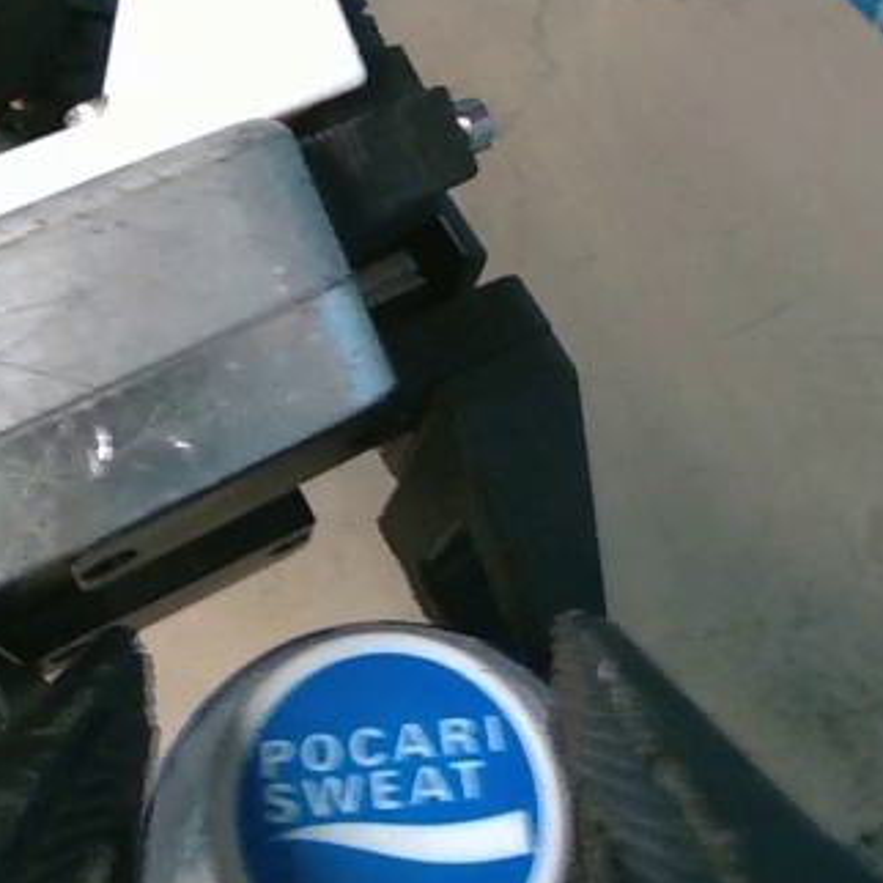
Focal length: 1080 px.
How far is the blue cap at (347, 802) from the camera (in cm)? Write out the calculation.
True span ≈ 2.7 cm
Opposite edges: (215, 802), (563, 802)
Apparent span = 563 − 215 = 348 px
Distance = focal length × true span ÷ apparent span = 1080 × 2.7 ÷ 348 = 8.4 cm
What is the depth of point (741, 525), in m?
0.451
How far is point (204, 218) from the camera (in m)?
0.076
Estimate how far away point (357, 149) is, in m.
0.089
